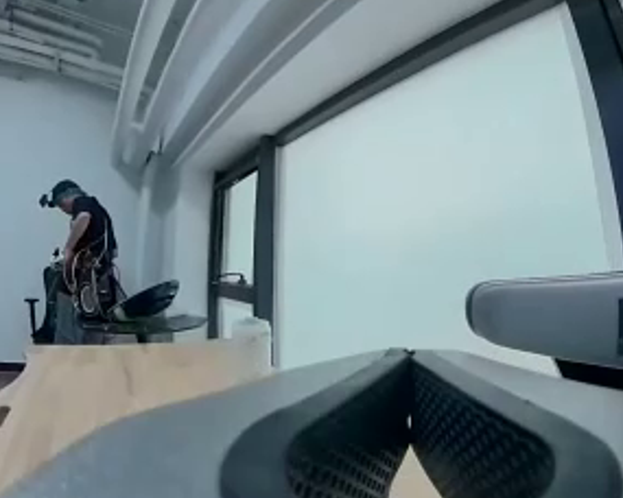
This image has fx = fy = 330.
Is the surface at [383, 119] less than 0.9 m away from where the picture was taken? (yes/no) No
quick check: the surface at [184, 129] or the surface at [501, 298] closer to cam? surface at [501, 298]
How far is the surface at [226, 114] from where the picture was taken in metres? 1.67
